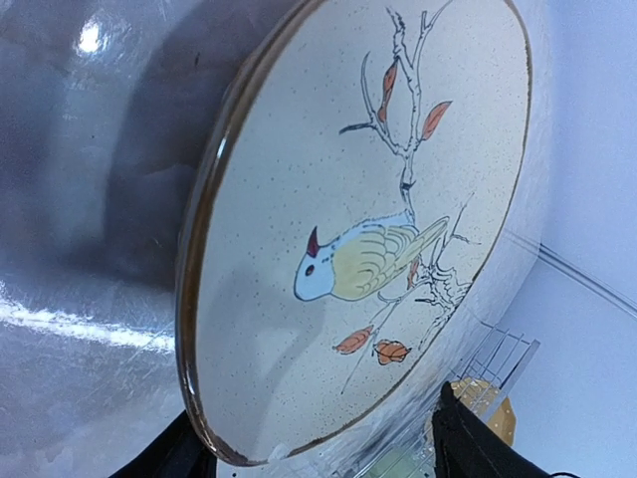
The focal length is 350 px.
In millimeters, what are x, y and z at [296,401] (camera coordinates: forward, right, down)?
(128, -9, 63)

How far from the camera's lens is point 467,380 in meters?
0.605

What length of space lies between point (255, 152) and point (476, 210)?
13.7cm

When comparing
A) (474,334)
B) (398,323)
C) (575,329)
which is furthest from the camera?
(575,329)

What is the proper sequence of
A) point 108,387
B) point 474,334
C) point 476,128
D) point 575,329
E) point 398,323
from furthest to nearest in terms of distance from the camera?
point 575,329 → point 474,334 → point 398,323 → point 476,128 → point 108,387

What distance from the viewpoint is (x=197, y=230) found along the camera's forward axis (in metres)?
0.071

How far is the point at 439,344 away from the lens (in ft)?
1.320

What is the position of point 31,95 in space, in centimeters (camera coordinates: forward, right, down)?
(5.3, -6.2, -3.1)

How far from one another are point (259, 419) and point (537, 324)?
0.950 m

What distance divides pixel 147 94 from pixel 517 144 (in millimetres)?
175

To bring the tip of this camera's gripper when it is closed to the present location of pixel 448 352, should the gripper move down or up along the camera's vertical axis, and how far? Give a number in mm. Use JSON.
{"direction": "down", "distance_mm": 117}

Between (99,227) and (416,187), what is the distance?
10.9 cm

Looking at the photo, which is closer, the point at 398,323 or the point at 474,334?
the point at 398,323

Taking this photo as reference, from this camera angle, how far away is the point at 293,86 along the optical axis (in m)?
0.078

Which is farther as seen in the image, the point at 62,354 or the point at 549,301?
the point at 549,301

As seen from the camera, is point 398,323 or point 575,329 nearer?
point 398,323

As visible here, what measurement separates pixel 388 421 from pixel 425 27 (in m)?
0.502

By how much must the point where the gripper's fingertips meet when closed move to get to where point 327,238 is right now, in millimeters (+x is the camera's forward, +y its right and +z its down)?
(15, 1, -51)

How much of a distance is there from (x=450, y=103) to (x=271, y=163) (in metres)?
0.077

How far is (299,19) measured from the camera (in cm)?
7.2

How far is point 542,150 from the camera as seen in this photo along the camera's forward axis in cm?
34.6

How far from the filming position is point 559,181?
1.647 feet

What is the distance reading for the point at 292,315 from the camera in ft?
0.363

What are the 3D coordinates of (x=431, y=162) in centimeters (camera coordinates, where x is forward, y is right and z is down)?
(13.0, 4.3, -3.0)

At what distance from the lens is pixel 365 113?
9.7 centimetres

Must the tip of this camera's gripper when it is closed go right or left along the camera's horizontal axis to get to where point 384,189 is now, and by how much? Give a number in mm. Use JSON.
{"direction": "right", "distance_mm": 21}

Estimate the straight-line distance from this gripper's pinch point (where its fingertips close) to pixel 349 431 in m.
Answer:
0.296
